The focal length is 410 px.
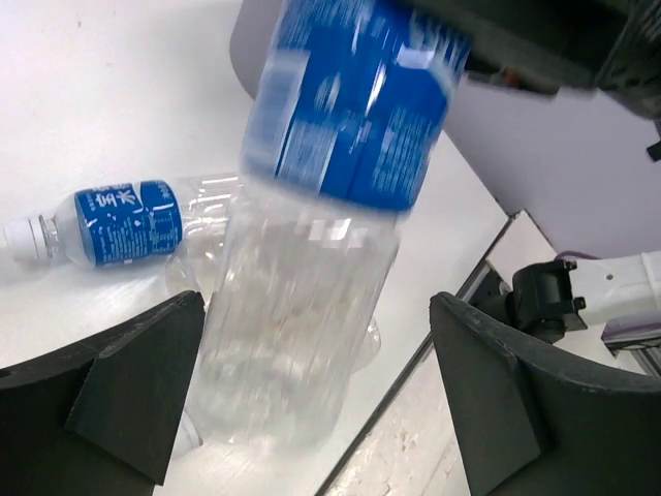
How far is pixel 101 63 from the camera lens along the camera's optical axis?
39.7cm

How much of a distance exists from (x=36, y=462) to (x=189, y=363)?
2.68 inches

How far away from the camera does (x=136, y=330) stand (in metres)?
0.103

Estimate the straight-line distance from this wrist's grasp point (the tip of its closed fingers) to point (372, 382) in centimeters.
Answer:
31.7

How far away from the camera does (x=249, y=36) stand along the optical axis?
0.450m

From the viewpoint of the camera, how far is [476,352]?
10.5cm

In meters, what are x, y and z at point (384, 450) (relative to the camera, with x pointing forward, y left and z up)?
(0.413, -0.053, -0.202)

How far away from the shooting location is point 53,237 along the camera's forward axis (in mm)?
290

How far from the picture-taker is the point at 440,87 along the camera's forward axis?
0.127 meters

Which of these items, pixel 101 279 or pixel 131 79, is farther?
pixel 131 79

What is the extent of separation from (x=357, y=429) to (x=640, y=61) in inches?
14.48

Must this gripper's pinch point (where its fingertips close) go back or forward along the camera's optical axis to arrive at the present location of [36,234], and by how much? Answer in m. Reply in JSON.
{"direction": "forward", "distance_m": 0.130}

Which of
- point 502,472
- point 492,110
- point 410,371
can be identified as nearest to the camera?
point 502,472

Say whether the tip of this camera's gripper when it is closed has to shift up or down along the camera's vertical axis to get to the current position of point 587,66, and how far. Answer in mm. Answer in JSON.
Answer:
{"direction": "up", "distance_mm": 75}

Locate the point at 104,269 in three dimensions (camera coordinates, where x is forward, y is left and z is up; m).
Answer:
(0.332, 0.189, -0.013)

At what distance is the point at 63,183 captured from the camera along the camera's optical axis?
338mm

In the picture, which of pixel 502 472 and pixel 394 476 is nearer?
pixel 502 472

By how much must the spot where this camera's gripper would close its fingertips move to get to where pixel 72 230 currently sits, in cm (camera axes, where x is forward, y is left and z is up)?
(14.2, 18.4, 3.3)

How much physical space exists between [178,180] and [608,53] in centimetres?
36.3

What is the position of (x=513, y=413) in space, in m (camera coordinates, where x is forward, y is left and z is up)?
(0.084, -0.038, -0.034)

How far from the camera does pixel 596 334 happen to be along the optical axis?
2.402 feet

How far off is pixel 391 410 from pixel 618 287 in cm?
27.0

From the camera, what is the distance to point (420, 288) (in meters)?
0.532

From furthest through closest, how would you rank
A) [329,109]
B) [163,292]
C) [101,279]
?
[163,292]
[101,279]
[329,109]

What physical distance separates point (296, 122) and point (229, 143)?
0.344m

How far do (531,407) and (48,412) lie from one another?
0.284 feet
